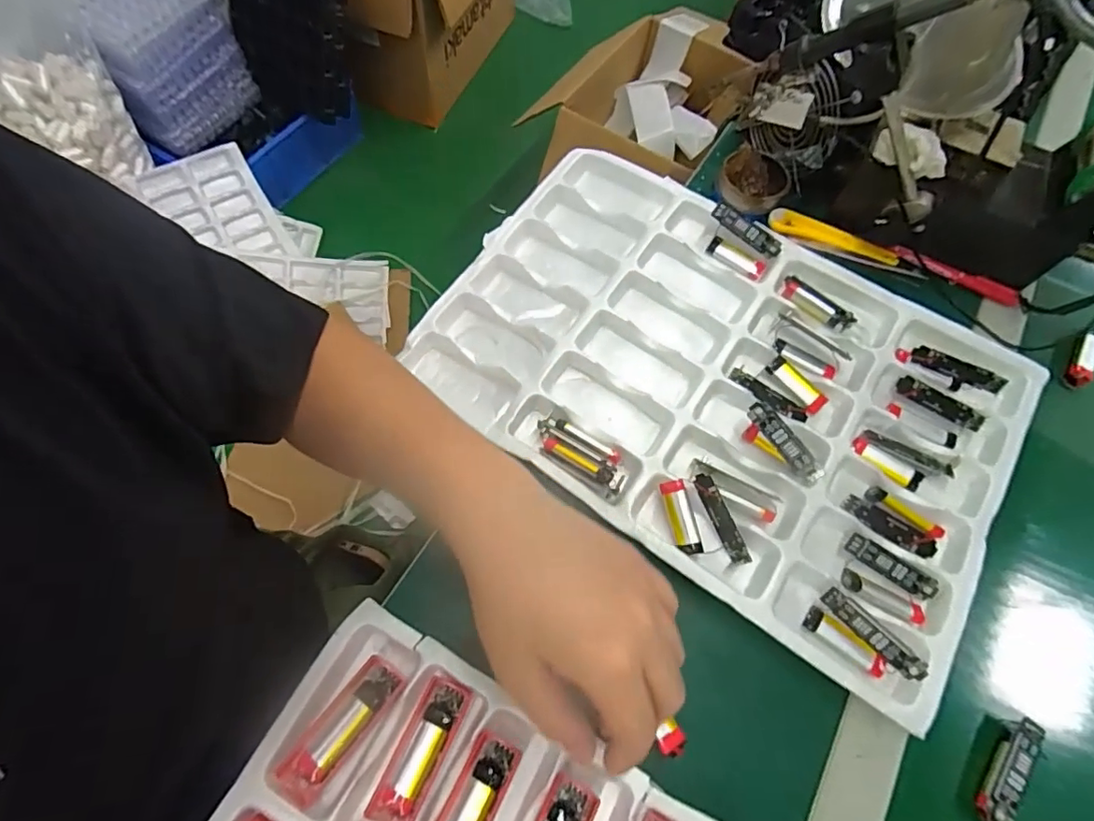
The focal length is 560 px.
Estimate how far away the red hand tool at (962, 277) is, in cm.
52.2
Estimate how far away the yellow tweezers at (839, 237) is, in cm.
53.1
